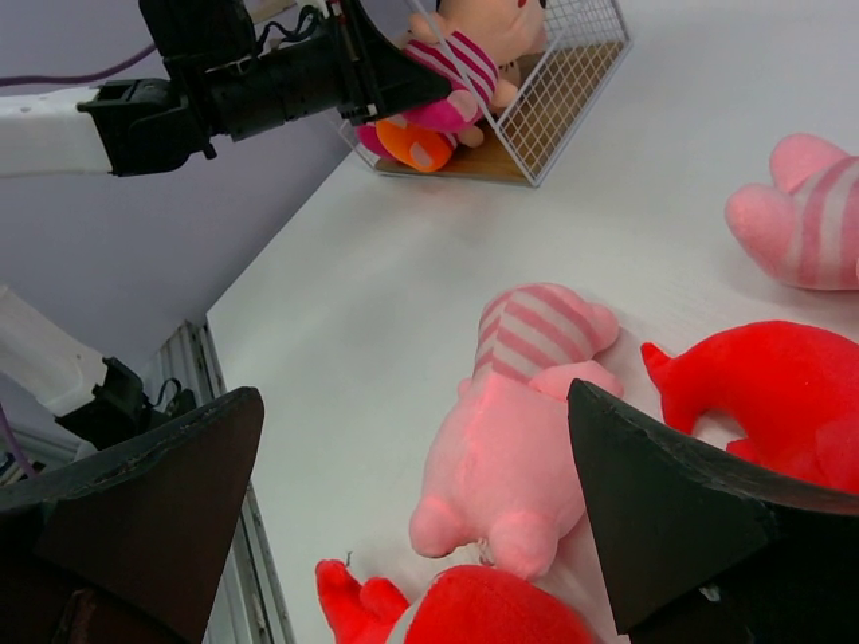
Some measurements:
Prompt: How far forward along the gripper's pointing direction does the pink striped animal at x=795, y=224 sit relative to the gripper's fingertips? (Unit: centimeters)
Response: Depth-wise, along the approach, the pink striped animal at x=795, y=224 lies in front of the fingers by 13.9 cm.

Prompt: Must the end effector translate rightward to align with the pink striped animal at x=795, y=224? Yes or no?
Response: yes

